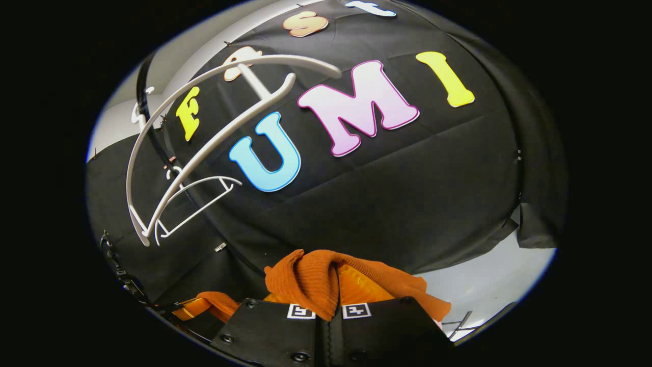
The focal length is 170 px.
From where this photo was taken, how far away is the garment at 311,280?
Answer:
8.8 cm
What's the camera's distance to the surface at 261,204?
Answer:
68.7 cm
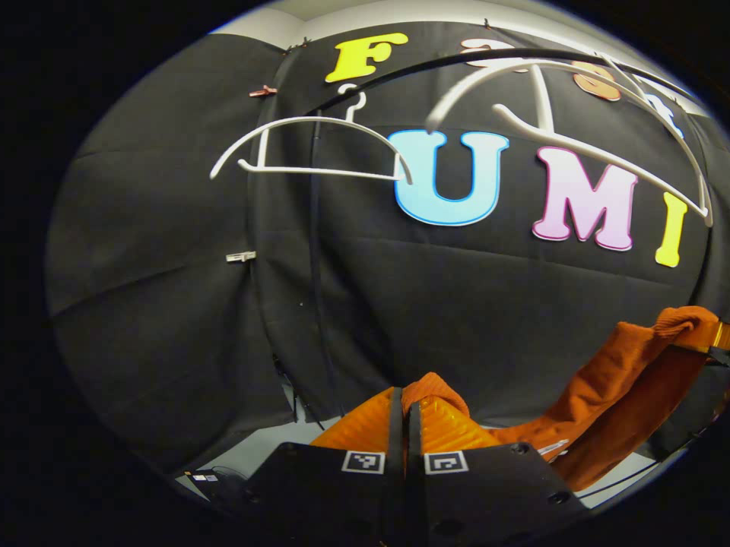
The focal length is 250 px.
From where this photo was taken, how far away is the surface at 391,449?
Answer:
7.0 cm
What's the camera's distance to the surface at 289,283?
Answer:
83.5 cm
